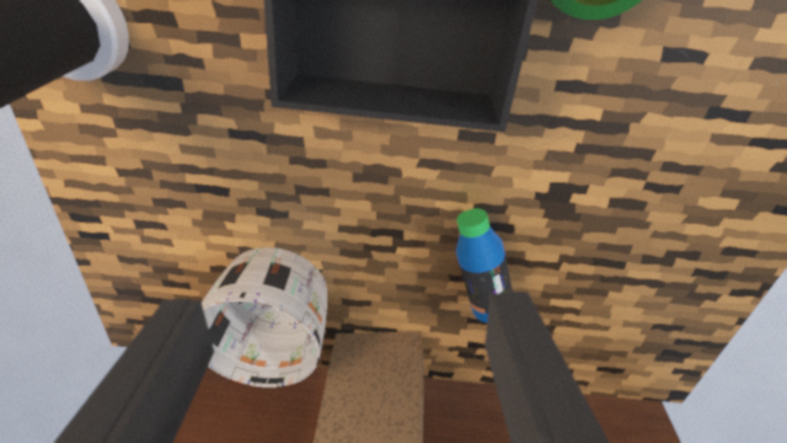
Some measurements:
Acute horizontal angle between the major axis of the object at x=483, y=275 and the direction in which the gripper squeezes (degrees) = 74 degrees
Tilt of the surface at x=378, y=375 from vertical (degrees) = 0 degrees
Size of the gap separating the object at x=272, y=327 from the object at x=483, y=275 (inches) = 6.2 inches
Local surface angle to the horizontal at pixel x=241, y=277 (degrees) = 86 degrees
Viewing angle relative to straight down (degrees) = 35 degrees
